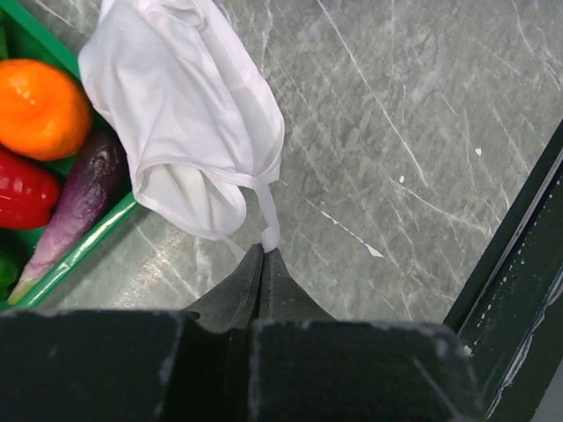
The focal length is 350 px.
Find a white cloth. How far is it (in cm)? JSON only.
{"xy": [169, 74], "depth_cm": 26.6}
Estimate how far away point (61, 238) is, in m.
0.287
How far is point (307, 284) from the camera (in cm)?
36.2
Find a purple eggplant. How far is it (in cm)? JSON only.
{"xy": [98, 176], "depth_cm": 28.6}
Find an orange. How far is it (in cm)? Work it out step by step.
Location: (46, 116)
Opposite edges: (46, 63), (46, 160)
Size in the image = 160 - 63 = 97 px
Physical size ≈ 7.7 cm
Depth = focal length × physical size / size in the image = 350 × 7.7 / 97 = 27.8 cm
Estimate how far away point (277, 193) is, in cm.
35.8
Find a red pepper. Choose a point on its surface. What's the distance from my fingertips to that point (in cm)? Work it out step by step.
Where the fingertips would meet: pixel (266, 254), depth ≈ 14.9 cm
Red pepper: pixel (30, 191), depth ≈ 27.2 cm
Forward = object depth - fingertip depth = 27.2 - 14.9 = 12.3 cm
Right of the fingertips ≈ -19.4 cm
Down from the fingertips ≈ -3.5 cm
Straight-line distance = √(forward² + right² + down²) = √(12.3² + (-19.4)² + (-3.5)²) = 23.2 cm
